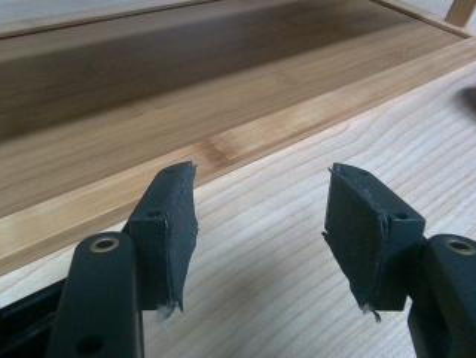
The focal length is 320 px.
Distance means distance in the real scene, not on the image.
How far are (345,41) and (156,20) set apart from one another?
169 mm

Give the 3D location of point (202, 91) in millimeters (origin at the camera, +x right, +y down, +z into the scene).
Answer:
(-23, -58, 214)

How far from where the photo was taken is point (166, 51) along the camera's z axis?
247mm

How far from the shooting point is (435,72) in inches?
9.78

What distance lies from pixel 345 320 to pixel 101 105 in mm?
175

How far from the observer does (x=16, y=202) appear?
5.62 inches

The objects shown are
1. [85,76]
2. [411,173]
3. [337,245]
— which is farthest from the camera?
[85,76]

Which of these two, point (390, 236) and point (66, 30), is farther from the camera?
point (66, 30)

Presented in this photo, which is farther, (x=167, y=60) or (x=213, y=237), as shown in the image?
(x=167, y=60)

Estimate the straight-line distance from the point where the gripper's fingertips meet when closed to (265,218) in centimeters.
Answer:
4.1

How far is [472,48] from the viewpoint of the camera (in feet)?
0.920

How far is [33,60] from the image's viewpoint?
0.737 feet

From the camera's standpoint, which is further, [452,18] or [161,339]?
[452,18]

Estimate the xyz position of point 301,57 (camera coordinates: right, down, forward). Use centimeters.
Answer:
(5.0, -9.6, 25.6)

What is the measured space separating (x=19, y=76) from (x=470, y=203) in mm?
281

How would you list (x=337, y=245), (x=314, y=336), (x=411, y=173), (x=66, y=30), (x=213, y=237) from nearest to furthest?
(x=337, y=245)
(x=314, y=336)
(x=213, y=237)
(x=411, y=173)
(x=66, y=30)

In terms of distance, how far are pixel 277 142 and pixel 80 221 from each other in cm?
10.6

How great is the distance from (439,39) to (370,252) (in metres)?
0.308

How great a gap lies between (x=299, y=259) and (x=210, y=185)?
5.6 centimetres

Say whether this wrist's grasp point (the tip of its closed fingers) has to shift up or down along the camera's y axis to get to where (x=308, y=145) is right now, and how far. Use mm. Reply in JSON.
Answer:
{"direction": "up", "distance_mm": 26}

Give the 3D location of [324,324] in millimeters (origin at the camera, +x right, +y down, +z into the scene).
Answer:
(32, 54, 120)

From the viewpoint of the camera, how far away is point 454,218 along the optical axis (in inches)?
6.29

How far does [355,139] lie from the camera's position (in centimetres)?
19.7

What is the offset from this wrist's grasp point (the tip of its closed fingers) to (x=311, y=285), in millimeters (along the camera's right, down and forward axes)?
(22, 36, 18)

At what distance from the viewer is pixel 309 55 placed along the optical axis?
0.259 m

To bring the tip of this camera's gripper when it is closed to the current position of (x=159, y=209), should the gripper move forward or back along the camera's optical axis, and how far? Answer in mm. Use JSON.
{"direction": "back", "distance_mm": 36}

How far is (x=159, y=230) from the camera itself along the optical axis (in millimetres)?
73
